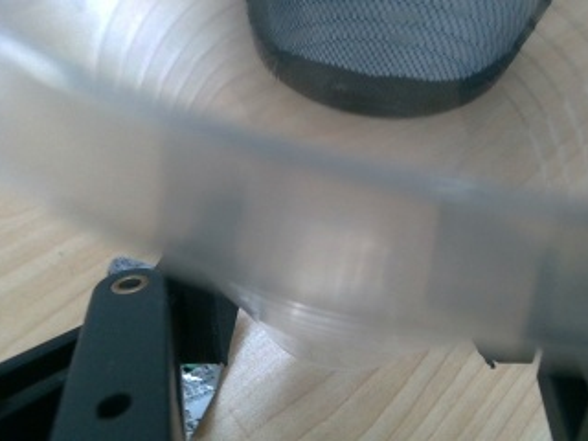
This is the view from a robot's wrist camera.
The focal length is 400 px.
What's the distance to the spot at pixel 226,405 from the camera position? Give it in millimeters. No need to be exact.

168

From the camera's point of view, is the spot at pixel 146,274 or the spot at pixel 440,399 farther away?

spot at pixel 440,399

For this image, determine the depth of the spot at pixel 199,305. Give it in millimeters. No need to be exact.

82

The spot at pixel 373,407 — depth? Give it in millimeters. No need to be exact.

165

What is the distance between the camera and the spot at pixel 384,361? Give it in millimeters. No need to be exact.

165

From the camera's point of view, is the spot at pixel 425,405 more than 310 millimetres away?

No.

